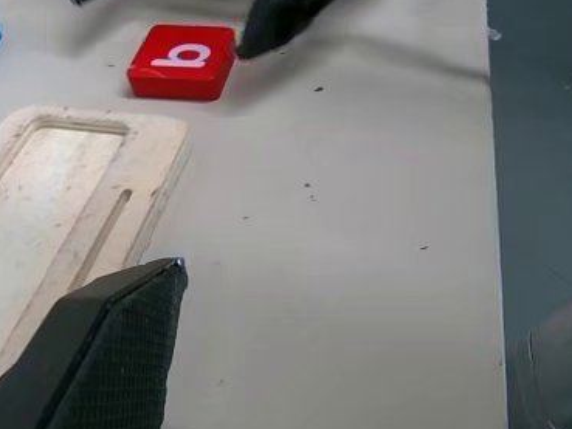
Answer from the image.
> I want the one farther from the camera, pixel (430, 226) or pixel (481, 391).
pixel (430, 226)
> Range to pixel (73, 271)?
15.6 cm
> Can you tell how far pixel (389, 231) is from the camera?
16.3 cm
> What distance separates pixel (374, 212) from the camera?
16.8 cm
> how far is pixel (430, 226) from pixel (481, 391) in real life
4.9 cm
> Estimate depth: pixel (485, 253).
15.5 cm
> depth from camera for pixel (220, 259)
16.1 cm
